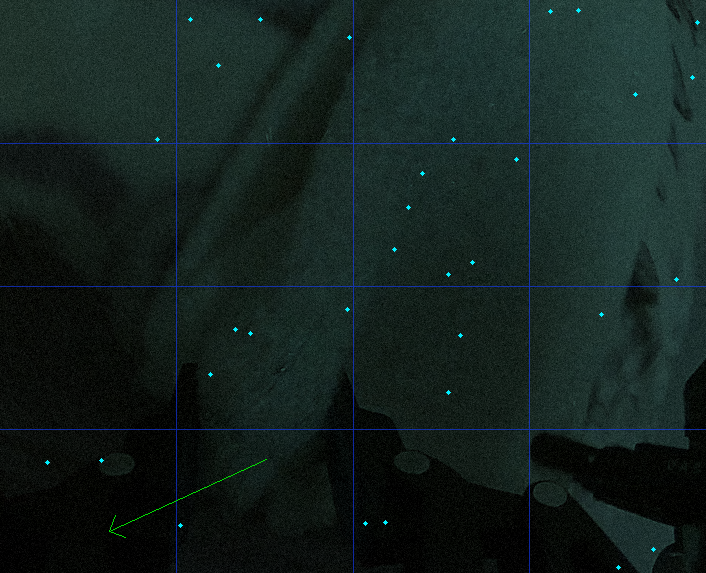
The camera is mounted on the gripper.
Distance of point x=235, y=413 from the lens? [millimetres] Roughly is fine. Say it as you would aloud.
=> one hundred four millimetres
